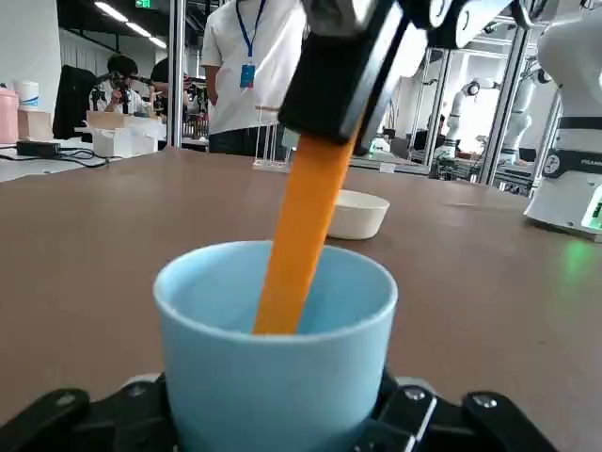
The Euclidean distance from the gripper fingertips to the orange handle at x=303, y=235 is 0.068 meters.
